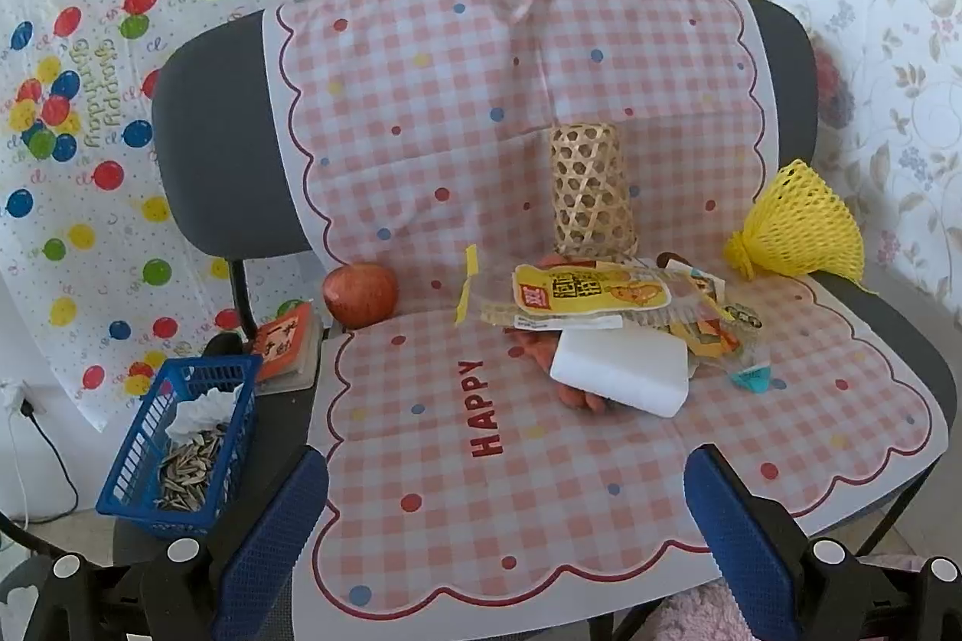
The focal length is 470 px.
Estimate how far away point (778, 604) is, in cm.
6.1
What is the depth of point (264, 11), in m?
0.38
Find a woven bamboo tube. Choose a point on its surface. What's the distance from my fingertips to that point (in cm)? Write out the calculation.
Where the fingertips would meet: pixel (501, 445), depth ~ 13.1 cm
Woven bamboo tube: pixel (595, 224), depth ~ 43.8 cm
Ahead = object depth - fingertip depth = 43.8 - 13.1 = 30.7 cm
Right of the fingertips ~ 8.8 cm
Down from the fingertips ~ -12.8 cm
Total distance = sqrt(ahead**2 + right**2 + down**2) = sqrt(30.7**2 + 8.8**2 + (-12.8)**2) = 34.4 cm
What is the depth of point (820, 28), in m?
0.55
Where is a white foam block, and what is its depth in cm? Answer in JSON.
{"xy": [637, 366], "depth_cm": 32.8}
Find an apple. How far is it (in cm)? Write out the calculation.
Location: (360, 294)
Edge pixels: (327, 306), (397, 280)
Size in the image = sqrt((397 - 327)**2 + (306 - 280)**2) = 75 px
True size ~ 8.0 cm
Distance from the camera = focal length * true size / size in the image = 470 * 8.0 / 75 = 50.1 cm
